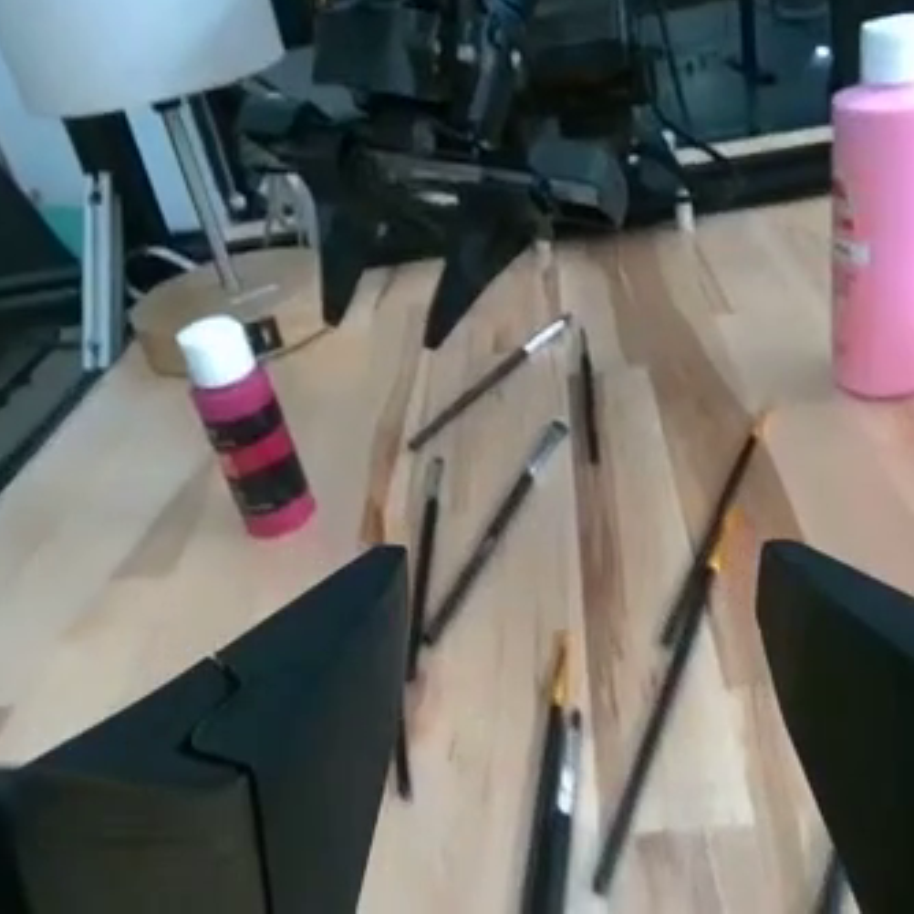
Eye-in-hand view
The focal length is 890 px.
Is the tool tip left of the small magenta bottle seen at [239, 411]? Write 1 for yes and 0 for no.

0

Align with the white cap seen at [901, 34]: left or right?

right

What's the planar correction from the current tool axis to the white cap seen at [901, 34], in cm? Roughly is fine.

14 right, then 8 up

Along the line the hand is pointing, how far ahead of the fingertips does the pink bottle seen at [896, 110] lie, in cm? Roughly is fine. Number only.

27

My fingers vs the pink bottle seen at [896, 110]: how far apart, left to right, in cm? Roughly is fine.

14 right

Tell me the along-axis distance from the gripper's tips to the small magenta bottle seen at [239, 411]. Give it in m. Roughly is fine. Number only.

0.26

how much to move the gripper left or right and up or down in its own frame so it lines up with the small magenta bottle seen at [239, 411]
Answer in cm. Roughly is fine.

13 left, then 7 down

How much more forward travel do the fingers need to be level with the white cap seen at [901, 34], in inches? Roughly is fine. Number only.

11

